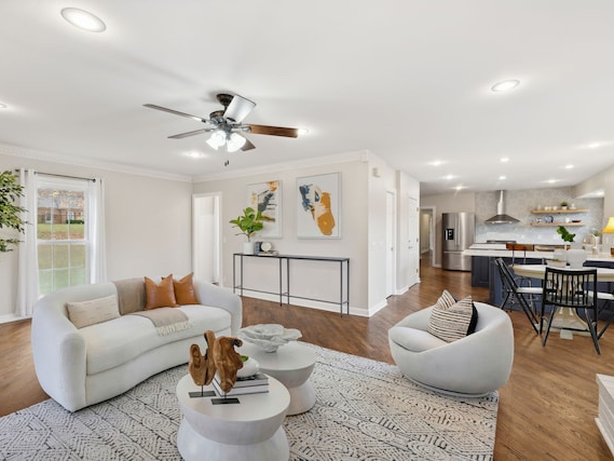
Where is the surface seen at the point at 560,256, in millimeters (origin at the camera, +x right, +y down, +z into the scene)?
(3331, 340, 4185)

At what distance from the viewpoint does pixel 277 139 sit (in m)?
4.23

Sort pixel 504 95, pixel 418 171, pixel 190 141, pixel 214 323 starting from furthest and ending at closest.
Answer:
1. pixel 418 171
2. pixel 190 141
3. pixel 214 323
4. pixel 504 95

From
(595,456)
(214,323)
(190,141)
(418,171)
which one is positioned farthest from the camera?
(418,171)

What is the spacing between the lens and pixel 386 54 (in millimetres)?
2169

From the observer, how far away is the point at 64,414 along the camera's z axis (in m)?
2.32

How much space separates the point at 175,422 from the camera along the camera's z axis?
2.21 meters

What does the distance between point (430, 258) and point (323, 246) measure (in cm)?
749

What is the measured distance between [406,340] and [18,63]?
11.6ft

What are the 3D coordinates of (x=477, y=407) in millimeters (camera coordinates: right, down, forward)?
(1236, 1282, 2324)

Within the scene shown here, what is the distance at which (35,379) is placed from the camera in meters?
2.90

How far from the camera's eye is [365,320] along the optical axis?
4659mm

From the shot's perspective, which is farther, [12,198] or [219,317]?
[12,198]

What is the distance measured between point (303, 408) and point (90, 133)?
13.0ft

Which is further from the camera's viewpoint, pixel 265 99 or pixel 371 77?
pixel 265 99

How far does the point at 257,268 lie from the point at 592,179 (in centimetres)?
760

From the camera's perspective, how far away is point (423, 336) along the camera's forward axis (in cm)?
263

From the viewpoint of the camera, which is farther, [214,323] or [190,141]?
[190,141]

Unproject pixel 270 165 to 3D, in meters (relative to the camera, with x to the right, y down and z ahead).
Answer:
(-0.65, -1.15, 5.82)

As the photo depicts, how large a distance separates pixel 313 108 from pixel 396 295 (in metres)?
4.36

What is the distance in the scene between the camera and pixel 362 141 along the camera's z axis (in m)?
4.33

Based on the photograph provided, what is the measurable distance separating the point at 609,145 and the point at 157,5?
5.60 m

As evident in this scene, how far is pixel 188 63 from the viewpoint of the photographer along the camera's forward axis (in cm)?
231
